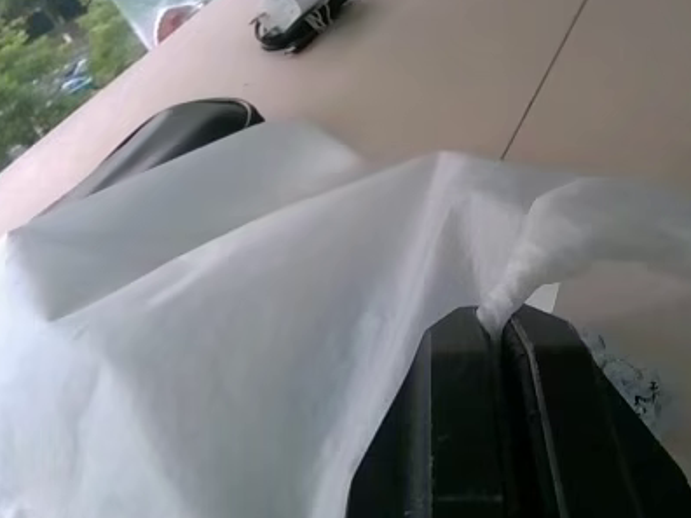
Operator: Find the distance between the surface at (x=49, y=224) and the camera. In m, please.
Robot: Close to 0.199 metres.
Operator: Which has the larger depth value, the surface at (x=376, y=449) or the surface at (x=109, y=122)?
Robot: I think the surface at (x=109, y=122).
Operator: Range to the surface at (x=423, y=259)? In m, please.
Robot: Looks like 0.129 metres.
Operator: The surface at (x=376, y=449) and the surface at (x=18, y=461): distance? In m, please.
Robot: 0.116 metres
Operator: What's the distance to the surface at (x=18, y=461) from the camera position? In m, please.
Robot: I'd say 0.156 metres.
